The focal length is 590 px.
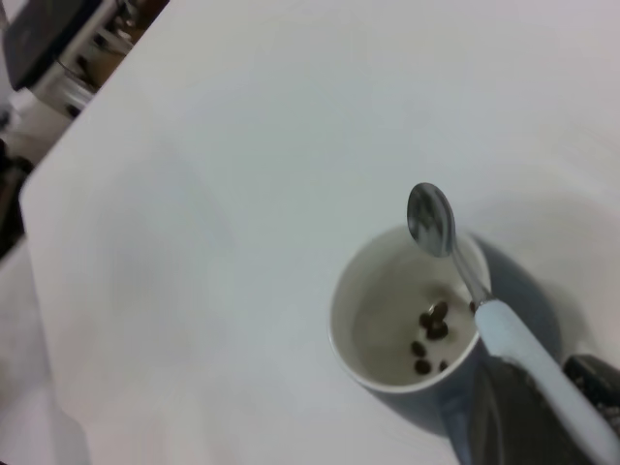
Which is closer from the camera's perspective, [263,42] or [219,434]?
[219,434]

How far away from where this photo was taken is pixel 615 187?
0.304 metres

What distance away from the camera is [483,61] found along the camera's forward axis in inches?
15.33

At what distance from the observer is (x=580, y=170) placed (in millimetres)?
319

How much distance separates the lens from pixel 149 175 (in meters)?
0.606

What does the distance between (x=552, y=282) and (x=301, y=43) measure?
0.327 metres

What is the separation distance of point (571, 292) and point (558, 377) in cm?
19.5

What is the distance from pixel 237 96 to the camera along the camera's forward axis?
56.3 centimetres

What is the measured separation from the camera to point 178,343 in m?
0.469

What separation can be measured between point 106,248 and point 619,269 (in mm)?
473

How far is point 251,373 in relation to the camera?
408mm

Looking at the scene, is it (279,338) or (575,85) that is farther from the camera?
(279,338)

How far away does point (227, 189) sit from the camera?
0.513 meters

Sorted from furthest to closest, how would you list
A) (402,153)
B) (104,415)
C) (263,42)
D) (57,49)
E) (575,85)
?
(57,49) > (263,42) > (104,415) > (402,153) > (575,85)

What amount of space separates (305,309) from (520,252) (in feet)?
0.483

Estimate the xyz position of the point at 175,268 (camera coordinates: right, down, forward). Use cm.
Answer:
(-11.2, 2.7, 51.3)

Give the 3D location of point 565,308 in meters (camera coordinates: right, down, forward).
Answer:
(0.130, 0.035, 0.296)

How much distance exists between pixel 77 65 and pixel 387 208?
1.002 m

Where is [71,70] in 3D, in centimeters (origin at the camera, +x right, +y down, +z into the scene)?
(-46.5, -33.4, 118.4)

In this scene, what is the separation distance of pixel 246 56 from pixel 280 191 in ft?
0.610

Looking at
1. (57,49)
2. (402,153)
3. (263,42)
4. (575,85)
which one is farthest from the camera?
(57,49)

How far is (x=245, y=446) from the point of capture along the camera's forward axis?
15.15 inches

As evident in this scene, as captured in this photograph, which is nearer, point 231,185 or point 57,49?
point 231,185
